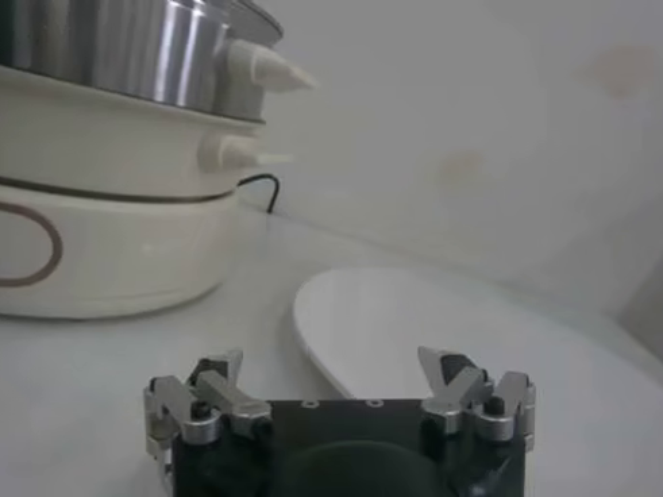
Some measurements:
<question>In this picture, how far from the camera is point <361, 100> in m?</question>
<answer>Approximately 0.651 m</answer>
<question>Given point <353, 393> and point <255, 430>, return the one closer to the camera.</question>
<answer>Point <255, 430></answer>
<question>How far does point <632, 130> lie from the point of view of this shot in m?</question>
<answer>Approximately 0.616 m</answer>
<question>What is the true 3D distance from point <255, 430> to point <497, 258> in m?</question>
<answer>Approximately 0.606 m</answer>
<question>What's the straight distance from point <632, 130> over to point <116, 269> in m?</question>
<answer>Approximately 0.662 m</answer>
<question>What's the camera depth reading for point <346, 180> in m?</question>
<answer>Approximately 0.676 m</answer>
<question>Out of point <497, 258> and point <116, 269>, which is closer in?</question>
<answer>Point <116, 269></answer>
